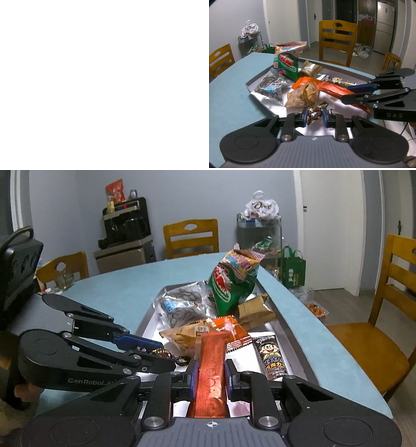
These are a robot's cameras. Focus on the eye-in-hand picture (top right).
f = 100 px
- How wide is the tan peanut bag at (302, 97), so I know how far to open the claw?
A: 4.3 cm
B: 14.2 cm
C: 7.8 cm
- A
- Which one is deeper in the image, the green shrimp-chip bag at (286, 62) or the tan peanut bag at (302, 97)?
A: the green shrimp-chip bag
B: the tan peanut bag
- A
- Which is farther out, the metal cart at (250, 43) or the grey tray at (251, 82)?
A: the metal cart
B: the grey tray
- A
